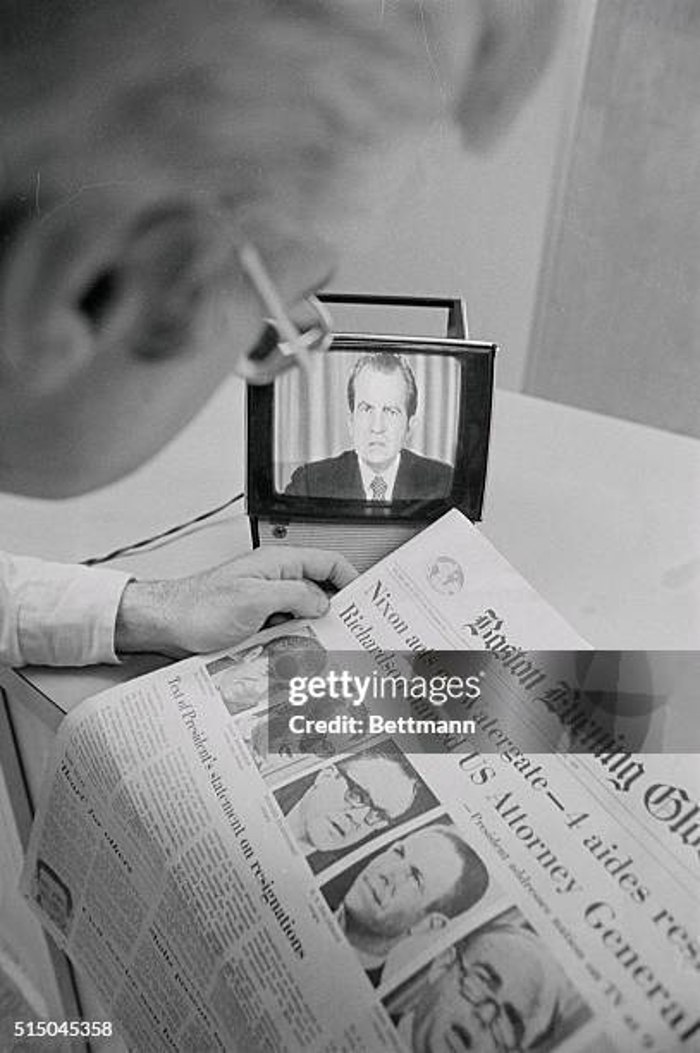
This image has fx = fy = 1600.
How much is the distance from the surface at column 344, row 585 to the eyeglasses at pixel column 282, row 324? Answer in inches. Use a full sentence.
As the crow flies, the surface at column 344, row 585 to the eyeglasses at pixel column 282, row 324 is 5.9 inches.
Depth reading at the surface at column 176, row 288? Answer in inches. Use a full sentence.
The camera is separated from the surface at column 176, row 288 by 29.3 inches.
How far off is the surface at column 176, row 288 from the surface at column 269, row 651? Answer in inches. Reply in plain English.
Straight-line distance, the surface at column 269, row 651 to the surface at column 176, row 288: 7.6 inches.
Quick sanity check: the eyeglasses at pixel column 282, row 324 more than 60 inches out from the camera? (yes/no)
no
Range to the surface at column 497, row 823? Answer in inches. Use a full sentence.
The surface at column 497, row 823 is at a depth of 29.2 inches.
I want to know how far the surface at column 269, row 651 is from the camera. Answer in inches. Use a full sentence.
Measured from the camera, the surface at column 269, row 651 is 32.1 inches away.
